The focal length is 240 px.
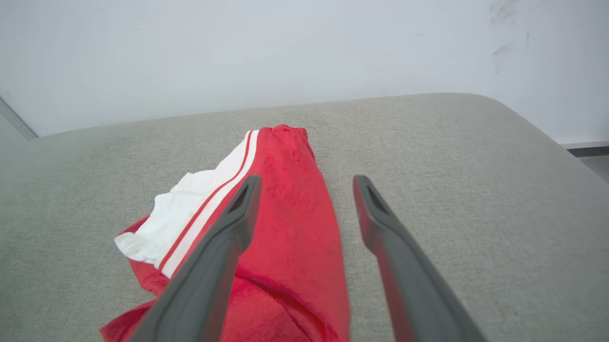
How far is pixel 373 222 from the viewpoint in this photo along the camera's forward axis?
0.08m

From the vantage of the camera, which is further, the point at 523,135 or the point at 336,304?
the point at 523,135

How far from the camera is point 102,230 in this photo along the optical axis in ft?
0.84

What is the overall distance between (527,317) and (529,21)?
63.9 centimetres

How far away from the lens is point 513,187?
24.5 cm

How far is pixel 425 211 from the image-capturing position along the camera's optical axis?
23.2cm

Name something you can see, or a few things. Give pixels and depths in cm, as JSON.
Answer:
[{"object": "T-shirt", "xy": [295, 223], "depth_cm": 18.9}]

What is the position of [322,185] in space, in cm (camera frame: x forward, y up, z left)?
(22.8, -1.7, -1.9)

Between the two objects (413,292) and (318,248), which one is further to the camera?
(318,248)

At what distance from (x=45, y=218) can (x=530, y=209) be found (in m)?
0.56

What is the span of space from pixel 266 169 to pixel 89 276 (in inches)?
8.17

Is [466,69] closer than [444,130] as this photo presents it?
No

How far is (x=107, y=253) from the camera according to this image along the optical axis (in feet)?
0.77

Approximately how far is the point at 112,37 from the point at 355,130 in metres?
0.62

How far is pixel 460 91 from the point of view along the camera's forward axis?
0.59m

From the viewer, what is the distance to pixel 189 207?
0.705 feet

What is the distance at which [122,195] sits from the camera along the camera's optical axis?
294 millimetres

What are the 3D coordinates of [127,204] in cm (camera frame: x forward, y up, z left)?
(28.2, -4.4, 21.7)
